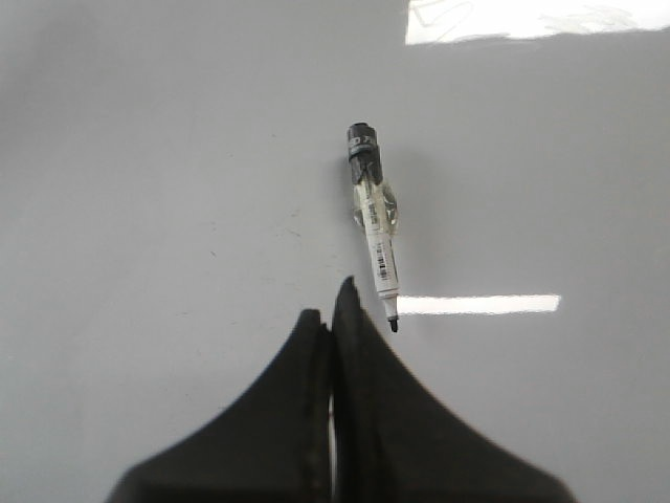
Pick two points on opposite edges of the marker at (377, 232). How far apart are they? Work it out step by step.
Physical size ≈ 12.8 cm
Edges: (365, 124), (388, 321)
Apparent size = sqrt((388 - 365)^2 + (321 - 124)^2) = 198 px
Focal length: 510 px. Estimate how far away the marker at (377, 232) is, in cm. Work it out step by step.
Distance from the camera = focal length * physical size / apparent size = 510 * 12.8 / 198 = 33.0 cm
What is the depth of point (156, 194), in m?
0.362
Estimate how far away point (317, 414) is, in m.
0.077
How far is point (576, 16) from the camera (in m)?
0.381
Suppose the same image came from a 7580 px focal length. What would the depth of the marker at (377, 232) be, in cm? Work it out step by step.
Distance from the camera = focal length * physical size / apparent size = 7580 * 12.8 / 198 = 490.0 cm
